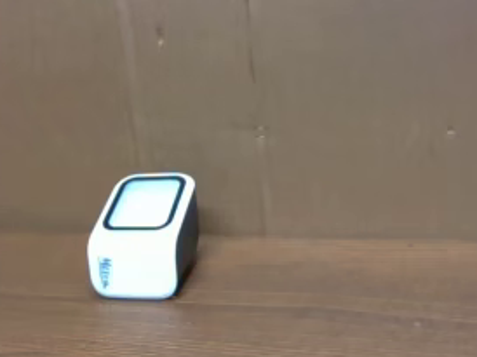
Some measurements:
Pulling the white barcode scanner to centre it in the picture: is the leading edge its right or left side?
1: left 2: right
2
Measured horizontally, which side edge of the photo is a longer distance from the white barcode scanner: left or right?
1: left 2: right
2
